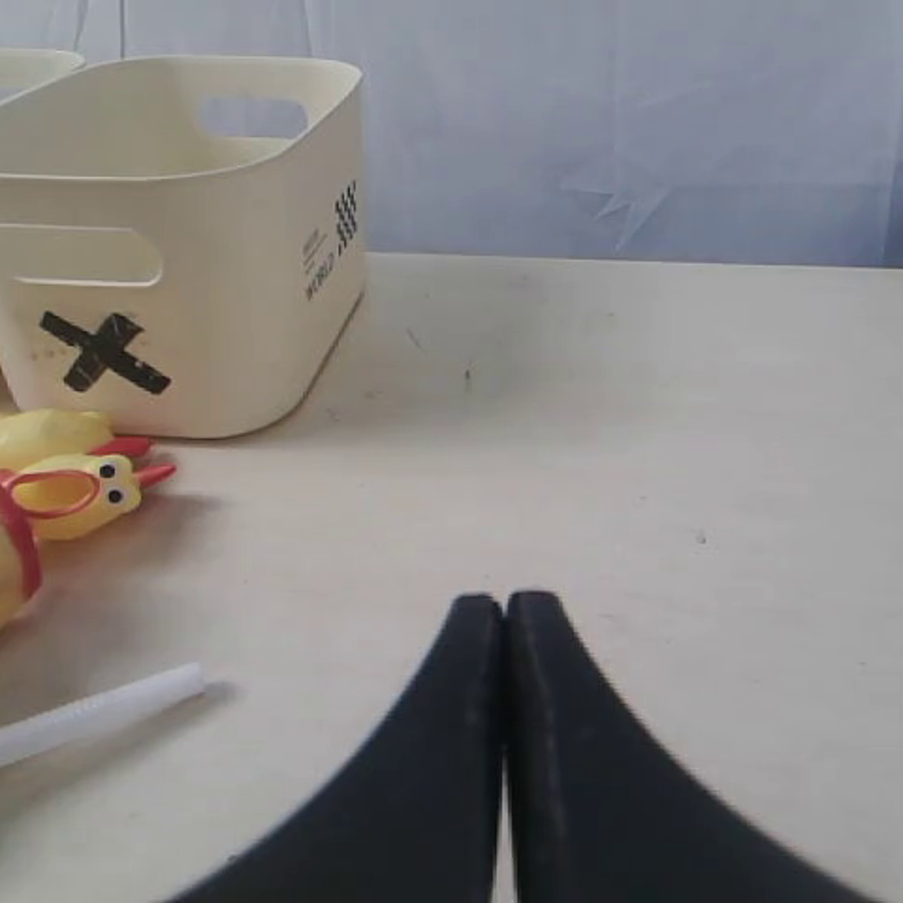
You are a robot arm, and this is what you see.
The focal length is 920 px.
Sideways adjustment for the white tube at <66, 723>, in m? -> Left: 0.15m
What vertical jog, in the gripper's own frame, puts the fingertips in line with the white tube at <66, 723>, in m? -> Down: 0.14m
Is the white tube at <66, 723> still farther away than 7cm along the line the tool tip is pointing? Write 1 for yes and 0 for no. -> 1
